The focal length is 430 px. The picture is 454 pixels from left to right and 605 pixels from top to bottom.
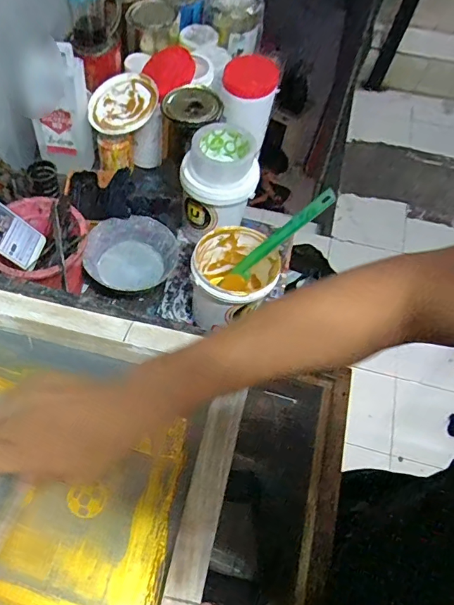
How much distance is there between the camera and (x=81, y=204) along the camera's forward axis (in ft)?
2.627

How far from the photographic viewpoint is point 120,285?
0.746 m

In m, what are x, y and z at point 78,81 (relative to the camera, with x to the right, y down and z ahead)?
(-0.266, -0.372, 0.798)

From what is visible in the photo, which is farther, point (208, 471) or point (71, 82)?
point (71, 82)

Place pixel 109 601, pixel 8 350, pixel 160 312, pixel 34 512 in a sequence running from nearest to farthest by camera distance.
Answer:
pixel 109 601, pixel 34 512, pixel 8 350, pixel 160 312

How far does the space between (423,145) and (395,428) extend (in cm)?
147.7

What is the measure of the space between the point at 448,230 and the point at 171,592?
6.927 feet

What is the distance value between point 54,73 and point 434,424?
1.481 metres

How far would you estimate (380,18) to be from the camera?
2.462 m

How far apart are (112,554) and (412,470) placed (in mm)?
1349

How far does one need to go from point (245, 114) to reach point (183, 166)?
0.260 m

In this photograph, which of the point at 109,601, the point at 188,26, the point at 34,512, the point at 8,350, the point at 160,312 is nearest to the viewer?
the point at 109,601

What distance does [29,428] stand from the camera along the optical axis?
0.926 ft

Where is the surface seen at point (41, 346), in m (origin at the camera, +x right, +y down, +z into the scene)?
(-0.216, 0.051, 0.469)

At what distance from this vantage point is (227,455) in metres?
0.384

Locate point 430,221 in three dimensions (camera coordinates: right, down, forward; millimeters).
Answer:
(831, -303, 2126)

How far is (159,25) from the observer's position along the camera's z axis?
0.987 meters

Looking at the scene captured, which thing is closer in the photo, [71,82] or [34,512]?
[34,512]

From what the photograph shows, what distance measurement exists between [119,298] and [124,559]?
0.473 m

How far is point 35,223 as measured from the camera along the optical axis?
0.680 m

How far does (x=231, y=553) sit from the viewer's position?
18.60 inches

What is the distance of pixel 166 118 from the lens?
2.736ft

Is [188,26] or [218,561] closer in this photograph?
[218,561]
